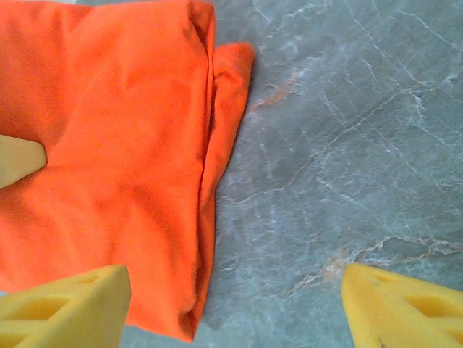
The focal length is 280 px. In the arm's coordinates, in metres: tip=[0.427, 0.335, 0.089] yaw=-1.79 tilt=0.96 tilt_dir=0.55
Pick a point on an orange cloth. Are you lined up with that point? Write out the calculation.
Orange cloth: pixel (124, 90)
Where the gripper would land if it went straight down: (327, 259)
Error right in the picture ≈ -0.092 m
Error up in the picture ≈ 0.097 m
Picture right, in the arm's axes = (cos(yaw), sin(yaw)) = (cos(-1.79), sin(-1.79)) = (-0.217, -0.976)
Picture up, in the arm's axes = (-sin(yaw), cos(yaw)) = (0.976, -0.217)
Move = error right × picture right + error up × picture up = -0.092 × (-0.217, -0.976) + 0.097 × (0.976, -0.217) = (0.115, 0.069) m
New position = tip + move = (0.427, 0.335) + (0.115, 0.069) = (0.542, 0.404) m
Length of the move = √(0.115² + 0.069²) = 0.134 m
Lined up (within 0.02 m)? 0.134 ≥ 0.02, so no
